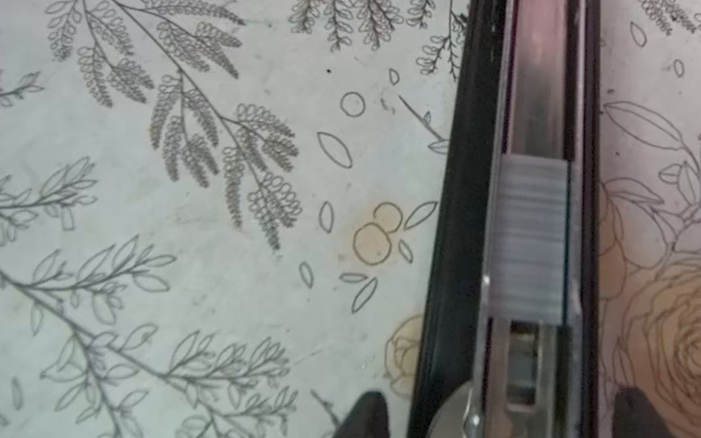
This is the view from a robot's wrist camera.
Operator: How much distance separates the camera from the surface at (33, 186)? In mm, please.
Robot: Roughly 151 millimeters.
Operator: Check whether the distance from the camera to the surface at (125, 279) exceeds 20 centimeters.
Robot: No.
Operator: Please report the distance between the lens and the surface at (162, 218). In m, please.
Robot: 0.143 meters from the camera.
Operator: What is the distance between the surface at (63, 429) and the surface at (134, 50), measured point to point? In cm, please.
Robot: Straight line: 7.9 centimeters.
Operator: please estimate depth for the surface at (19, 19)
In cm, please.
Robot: The surface at (19, 19) sits about 16.3 centimeters away.
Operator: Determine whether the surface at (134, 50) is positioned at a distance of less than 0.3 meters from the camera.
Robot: Yes.
